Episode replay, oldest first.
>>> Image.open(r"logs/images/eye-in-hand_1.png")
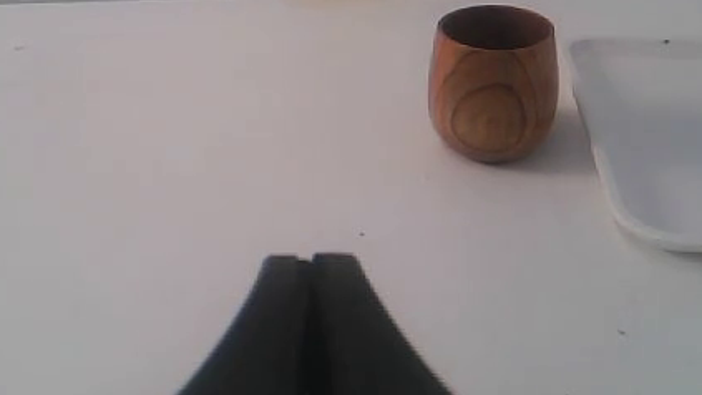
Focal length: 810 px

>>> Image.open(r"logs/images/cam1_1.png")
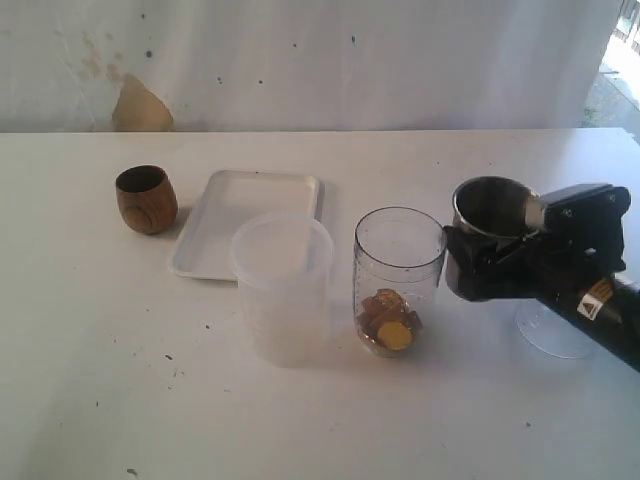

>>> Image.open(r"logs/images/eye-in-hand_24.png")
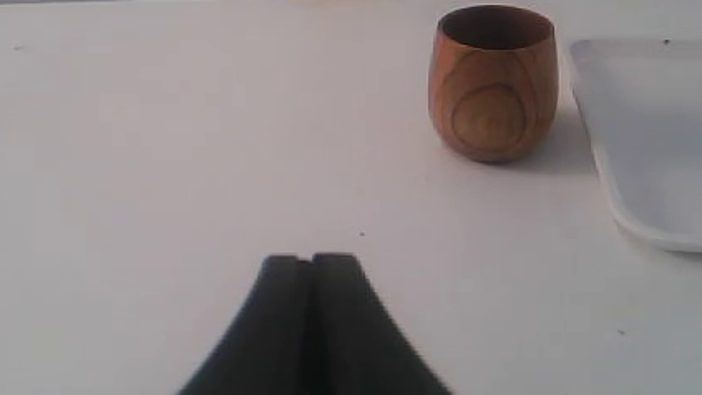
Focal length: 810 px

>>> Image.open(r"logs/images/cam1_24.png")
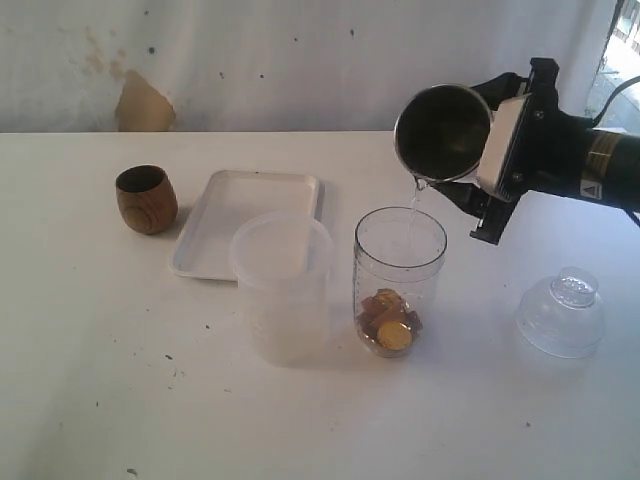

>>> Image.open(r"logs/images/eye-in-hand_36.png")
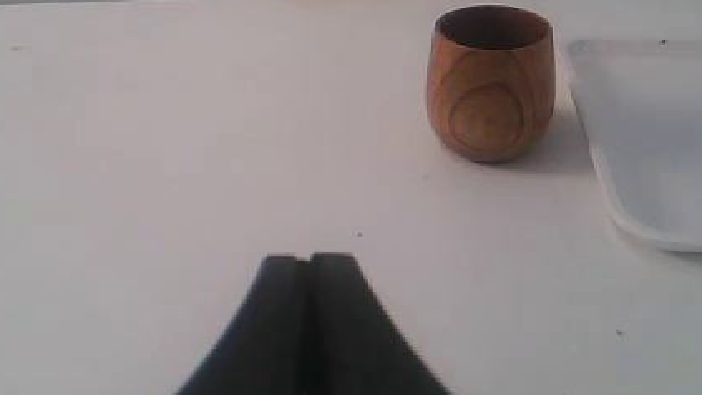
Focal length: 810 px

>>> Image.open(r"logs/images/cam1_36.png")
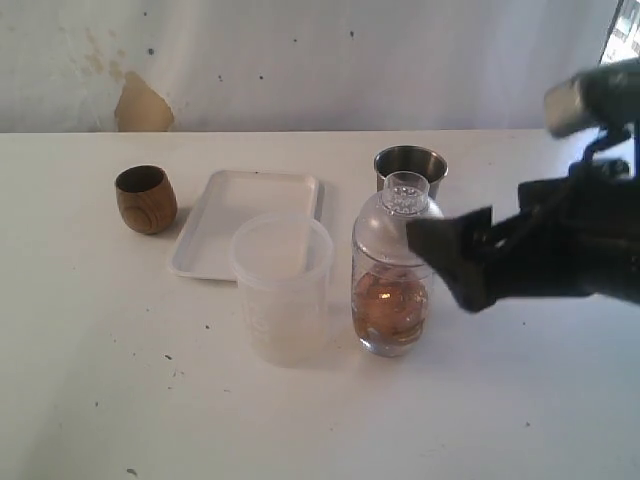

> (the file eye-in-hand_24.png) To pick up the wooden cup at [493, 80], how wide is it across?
about 73 millimeters
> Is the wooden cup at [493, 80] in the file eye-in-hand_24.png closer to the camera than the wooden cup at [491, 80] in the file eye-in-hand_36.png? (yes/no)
no
